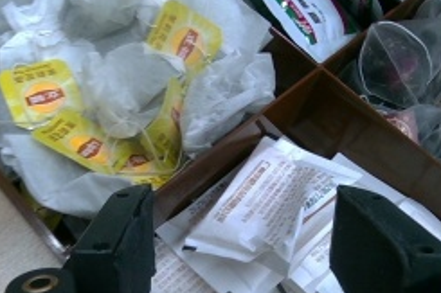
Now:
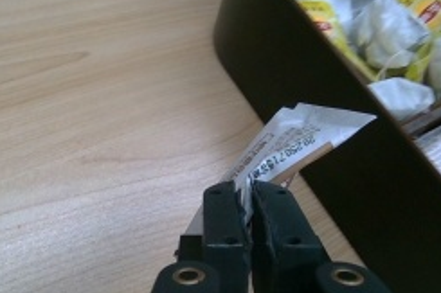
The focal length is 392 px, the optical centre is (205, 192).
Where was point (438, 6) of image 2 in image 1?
[193, 37]
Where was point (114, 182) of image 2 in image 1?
out of view
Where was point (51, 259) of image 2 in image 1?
out of view
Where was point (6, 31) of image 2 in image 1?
out of view
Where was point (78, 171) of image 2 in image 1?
out of view
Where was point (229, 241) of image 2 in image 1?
on the gripper
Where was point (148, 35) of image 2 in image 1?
out of view
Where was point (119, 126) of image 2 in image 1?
out of view
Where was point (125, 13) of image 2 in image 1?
out of view
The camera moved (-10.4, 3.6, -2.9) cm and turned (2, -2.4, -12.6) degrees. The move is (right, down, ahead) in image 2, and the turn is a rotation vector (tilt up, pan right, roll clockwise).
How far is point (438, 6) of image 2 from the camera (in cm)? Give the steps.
Match in image 1: (193, 37)
Lens distortion: small
With the camera's turn undone = (193, 37) rotated by (-2, 2.4, 12.6) degrees = (242, 55)
Shift in x = 242 - 438 = -196 px
Pixels from centre = 242 - 205 = 37 px
Depth = (focal length * move right - pixels from centre * move ahead) / shift = (392 * (-10.4) - 37 * (-2.9)) / (-196) = (-4076.8 - (-107.3)) / (-196) = -3969.5 / (-196) = 20.3 cm
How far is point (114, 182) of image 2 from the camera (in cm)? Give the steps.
Match in image 1: out of view, so can't triangulate
Estimated depth ≈ 17.3 cm
